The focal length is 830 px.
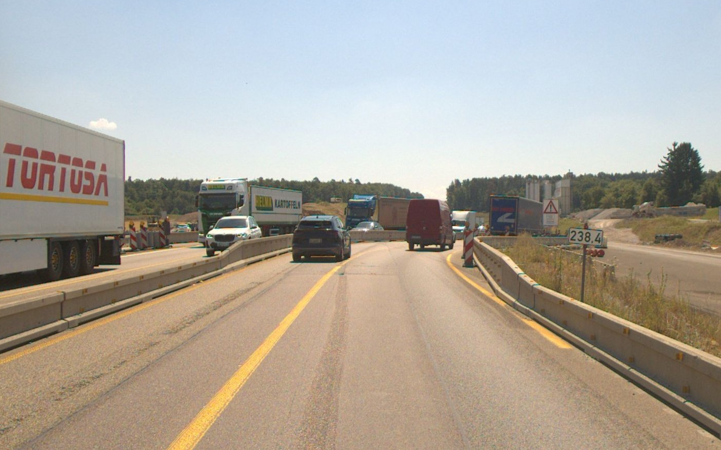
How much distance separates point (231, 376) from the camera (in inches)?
316

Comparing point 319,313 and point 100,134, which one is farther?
point 100,134

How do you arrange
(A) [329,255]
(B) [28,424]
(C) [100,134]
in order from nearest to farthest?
(B) [28,424] → (C) [100,134] → (A) [329,255]

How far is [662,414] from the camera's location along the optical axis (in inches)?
263

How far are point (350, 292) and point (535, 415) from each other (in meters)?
10.7

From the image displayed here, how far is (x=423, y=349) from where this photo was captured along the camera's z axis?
9814 mm

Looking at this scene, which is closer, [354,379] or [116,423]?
[116,423]

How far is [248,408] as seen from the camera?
6.66 m

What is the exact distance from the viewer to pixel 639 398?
7.36 metres

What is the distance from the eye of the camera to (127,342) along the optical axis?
1052 cm

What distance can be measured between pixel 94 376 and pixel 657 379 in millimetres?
5306

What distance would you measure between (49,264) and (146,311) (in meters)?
8.66

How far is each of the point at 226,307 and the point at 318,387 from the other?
713cm

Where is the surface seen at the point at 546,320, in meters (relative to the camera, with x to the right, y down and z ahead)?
(2.80, 1.37, 12.47)

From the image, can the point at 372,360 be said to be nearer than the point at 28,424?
No

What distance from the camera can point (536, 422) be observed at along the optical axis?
249 inches

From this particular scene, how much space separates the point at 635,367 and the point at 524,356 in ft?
5.03

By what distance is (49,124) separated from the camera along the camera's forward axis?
21.3 m

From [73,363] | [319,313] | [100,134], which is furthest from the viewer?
[100,134]

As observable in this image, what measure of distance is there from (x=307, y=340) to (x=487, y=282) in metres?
11.3

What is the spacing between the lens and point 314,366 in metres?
8.65

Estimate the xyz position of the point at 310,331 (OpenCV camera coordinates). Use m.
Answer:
(-0.67, 1.36, 11.24)

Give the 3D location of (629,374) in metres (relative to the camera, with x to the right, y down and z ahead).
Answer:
(2.75, 1.46, 8.44)
